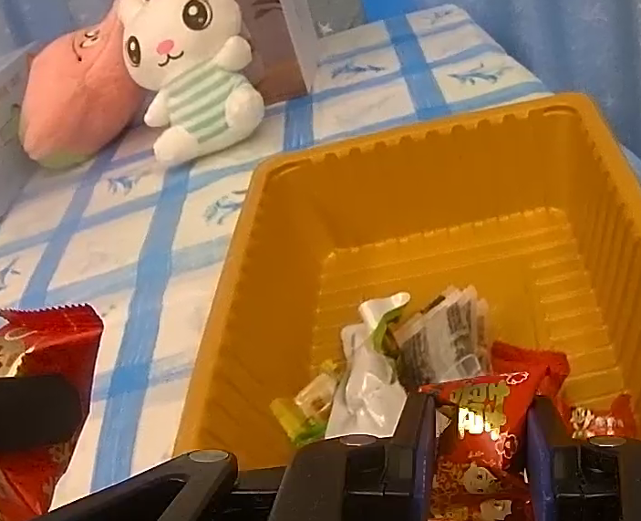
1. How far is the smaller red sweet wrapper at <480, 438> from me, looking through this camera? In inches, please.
5.1 in.
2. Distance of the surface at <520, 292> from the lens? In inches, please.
14.6 in.
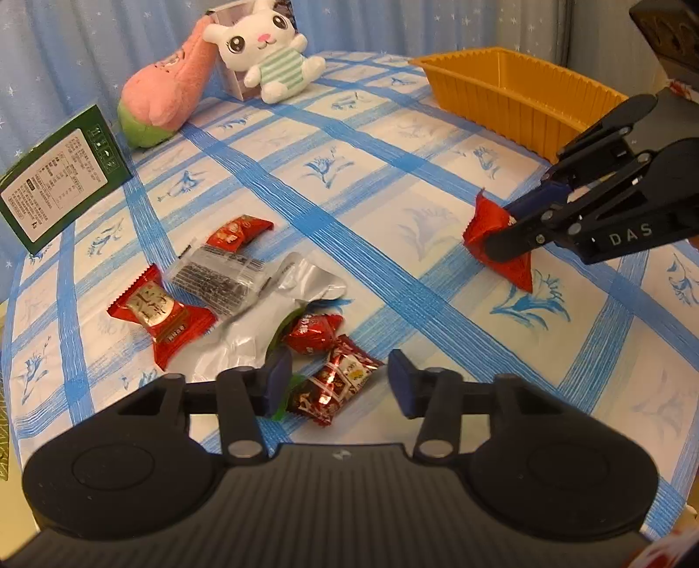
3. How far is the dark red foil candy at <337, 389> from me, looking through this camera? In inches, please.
6.2 in.
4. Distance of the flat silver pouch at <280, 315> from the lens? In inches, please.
6.8 in.
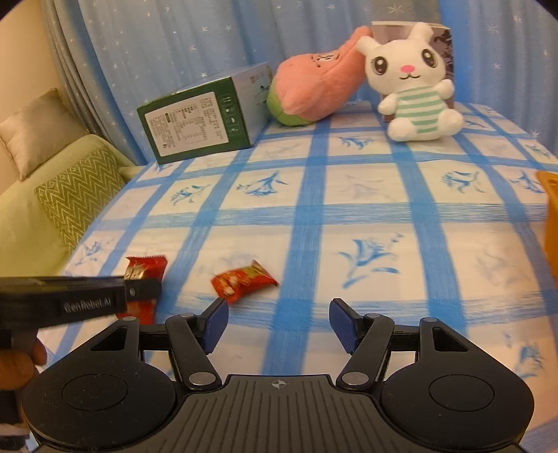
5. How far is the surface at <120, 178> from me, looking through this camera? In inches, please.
39.5 in.
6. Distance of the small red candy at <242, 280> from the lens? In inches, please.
7.9 in.
